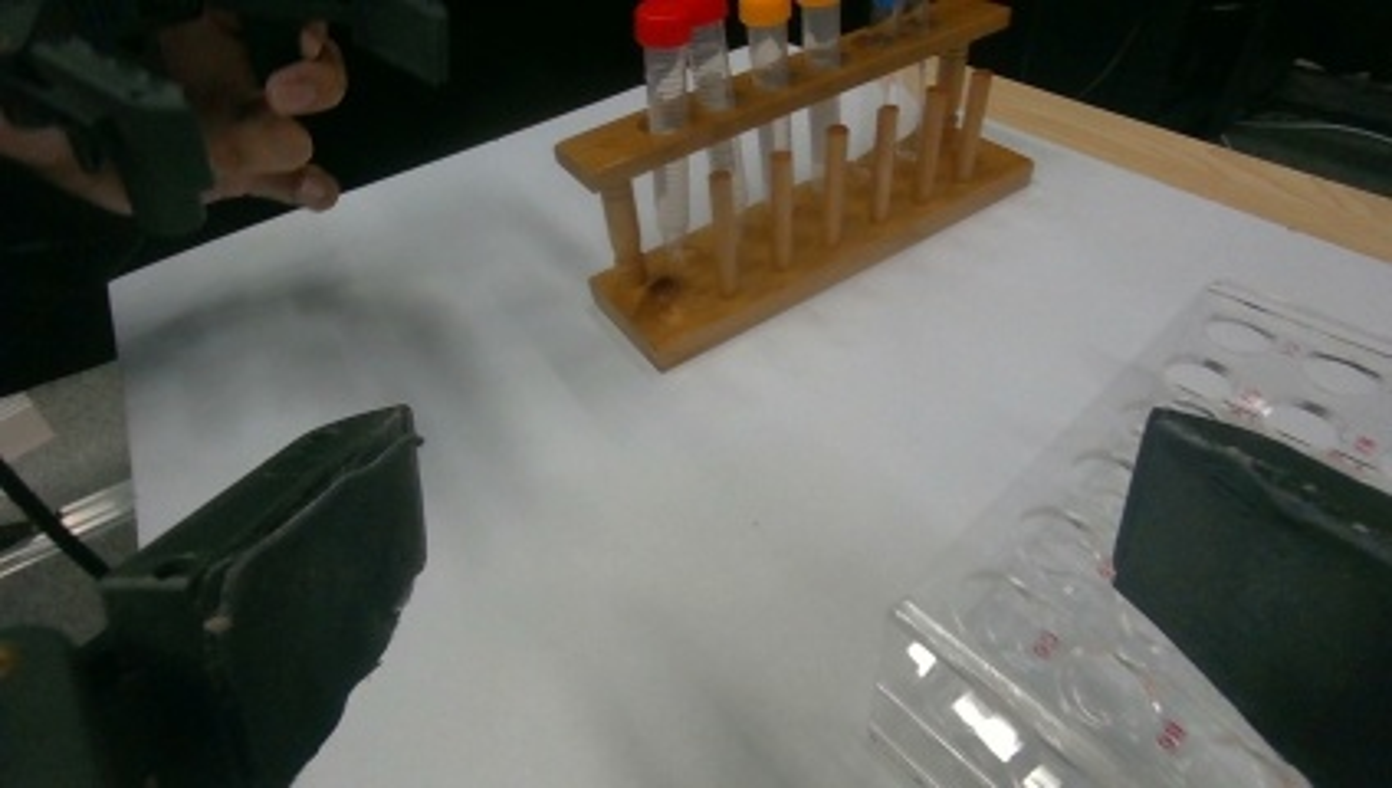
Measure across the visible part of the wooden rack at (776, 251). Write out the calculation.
Real size ≈ 19.4 cm
Opposite edges: (614, 254), (983, 117)
Size in pixels = √((983 − 614)² + (254 − 117)²) = 394 px
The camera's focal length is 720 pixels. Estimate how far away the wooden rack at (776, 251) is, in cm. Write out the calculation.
Depth = focal length × real size / size in pixels = 720 × 19.4 / 394 = 35.5 cm
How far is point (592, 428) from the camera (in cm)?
29.7
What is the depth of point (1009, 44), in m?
1.438
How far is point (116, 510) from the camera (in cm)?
116.1
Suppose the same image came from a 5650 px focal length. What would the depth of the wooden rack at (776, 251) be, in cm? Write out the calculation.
Depth = focal length × real size / size in pixels = 5650 × 19.4 / 394 = 278.2 cm
